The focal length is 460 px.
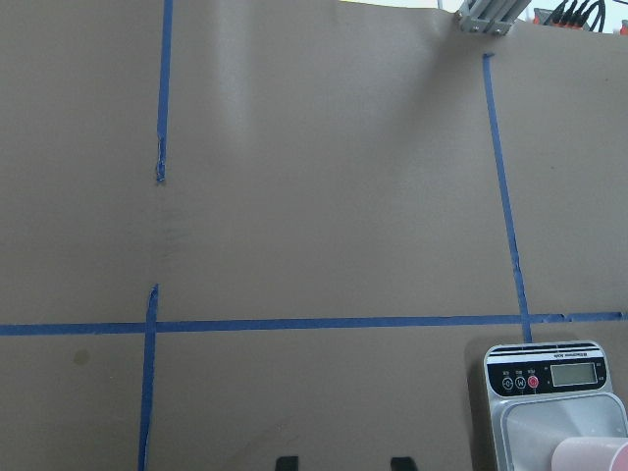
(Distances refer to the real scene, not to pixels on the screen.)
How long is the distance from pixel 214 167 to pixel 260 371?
21.7 centimetres

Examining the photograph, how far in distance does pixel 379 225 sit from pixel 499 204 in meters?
0.155

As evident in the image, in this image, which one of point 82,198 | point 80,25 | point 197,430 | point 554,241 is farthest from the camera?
point 554,241

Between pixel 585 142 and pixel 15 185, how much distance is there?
66.6 centimetres

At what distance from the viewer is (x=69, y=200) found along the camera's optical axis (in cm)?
45.0

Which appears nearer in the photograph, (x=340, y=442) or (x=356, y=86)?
(x=340, y=442)

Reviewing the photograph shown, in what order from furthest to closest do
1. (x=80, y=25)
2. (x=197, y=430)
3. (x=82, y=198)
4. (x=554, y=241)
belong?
(x=554, y=241), (x=80, y=25), (x=82, y=198), (x=197, y=430)

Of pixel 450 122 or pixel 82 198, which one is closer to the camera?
pixel 82 198

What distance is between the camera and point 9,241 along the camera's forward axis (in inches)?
16.95

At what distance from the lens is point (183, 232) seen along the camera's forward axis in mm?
465

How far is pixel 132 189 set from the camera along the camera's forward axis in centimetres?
46.5

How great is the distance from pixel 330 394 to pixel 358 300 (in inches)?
3.90

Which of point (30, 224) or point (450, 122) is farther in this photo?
point (450, 122)

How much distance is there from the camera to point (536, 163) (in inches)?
22.43

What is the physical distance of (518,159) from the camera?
566 millimetres

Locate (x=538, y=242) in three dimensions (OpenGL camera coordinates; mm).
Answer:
(265, -5, -541)

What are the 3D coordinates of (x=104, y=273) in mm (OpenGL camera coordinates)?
(-202, -34, -440)

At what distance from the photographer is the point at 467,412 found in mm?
473

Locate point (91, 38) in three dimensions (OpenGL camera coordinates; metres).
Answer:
(-0.244, 0.218, -0.498)

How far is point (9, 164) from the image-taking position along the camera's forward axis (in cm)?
44.8

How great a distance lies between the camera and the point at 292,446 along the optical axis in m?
0.433

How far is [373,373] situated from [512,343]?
164 millimetres

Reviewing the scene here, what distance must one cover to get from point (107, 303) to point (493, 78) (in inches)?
20.81
